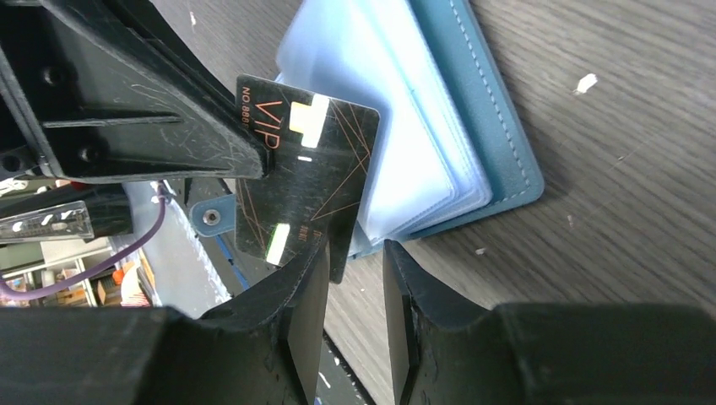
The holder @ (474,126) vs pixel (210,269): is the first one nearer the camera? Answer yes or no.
yes
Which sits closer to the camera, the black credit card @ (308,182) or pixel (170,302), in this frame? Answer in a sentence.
Between pixel (170,302) and the black credit card @ (308,182), the nearer to the camera turns out to be the black credit card @ (308,182).
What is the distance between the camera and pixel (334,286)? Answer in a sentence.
Judging by eye, pixel (334,286) is 210 mm from the camera.
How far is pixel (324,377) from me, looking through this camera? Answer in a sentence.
The depth of pixel (324,377) is 247 mm.
